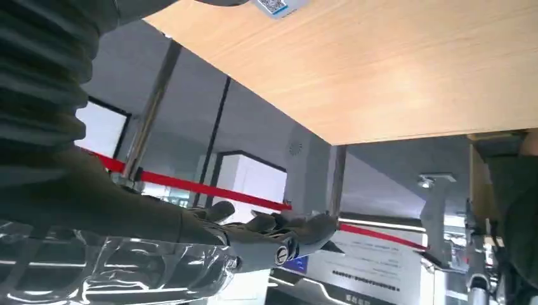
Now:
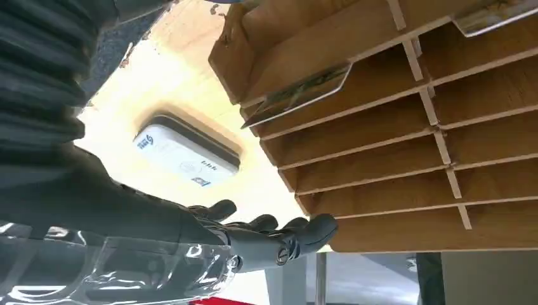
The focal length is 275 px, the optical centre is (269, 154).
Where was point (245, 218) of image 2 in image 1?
[300, 90]
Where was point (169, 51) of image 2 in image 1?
out of view
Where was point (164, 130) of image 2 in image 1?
out of view
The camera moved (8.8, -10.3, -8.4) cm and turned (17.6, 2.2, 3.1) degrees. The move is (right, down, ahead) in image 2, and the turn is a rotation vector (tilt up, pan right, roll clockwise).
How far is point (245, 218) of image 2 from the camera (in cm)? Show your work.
Match in image 1: (300, 90)
Lens distortion: small
Without the rotation = (300, 90) rotated by (-17.6, -2.2, -3.1) degrees = (288, 174)
Parallax in y = 174 − 218 = -44 px
Pixels from centre = 174 − 154 = 20 px
Depth = (focal length × move down − pixels from centre × move ahead) / parallax = (275 × (-10.3) − 20 × (-8.4)) / (-44) = (-2832.5 − (-168)) / (-44) = -2664.5 / (-44) = 60.6 cm
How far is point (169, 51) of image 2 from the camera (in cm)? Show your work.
Match in image 1: out of view, so can't triangulate
Depth ≈ 25.4 cm
